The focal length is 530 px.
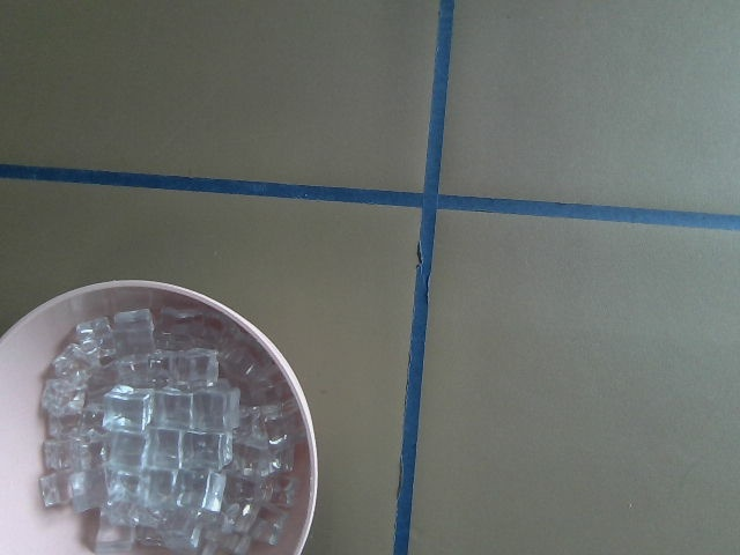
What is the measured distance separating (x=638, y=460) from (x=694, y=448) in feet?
0.12

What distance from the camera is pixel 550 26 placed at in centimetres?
37.0

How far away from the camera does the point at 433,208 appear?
14.71 inches

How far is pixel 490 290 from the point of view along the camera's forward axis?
0.37 metres

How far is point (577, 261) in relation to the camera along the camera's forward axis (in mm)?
367

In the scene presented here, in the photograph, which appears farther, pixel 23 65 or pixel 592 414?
pixel 23 65

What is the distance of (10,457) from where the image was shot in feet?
1.06

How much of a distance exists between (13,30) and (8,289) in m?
0.19

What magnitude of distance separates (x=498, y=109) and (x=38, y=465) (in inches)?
15.12

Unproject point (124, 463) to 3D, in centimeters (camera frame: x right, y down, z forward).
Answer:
(-15.0, 11.4, 32.4)

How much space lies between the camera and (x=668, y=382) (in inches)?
14.23

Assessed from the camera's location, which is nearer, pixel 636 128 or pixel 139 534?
pixel 139 534

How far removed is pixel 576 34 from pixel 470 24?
0.07 metres

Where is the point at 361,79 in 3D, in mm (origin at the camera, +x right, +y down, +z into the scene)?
(-7, -139, 378)

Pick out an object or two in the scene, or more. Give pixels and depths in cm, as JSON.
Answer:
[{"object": "ice", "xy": [161, 439], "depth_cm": 32.2}]

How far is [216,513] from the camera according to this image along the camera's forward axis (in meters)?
0.32

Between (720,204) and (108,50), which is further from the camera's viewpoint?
(108,50)

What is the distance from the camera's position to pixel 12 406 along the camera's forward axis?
320 millimetres
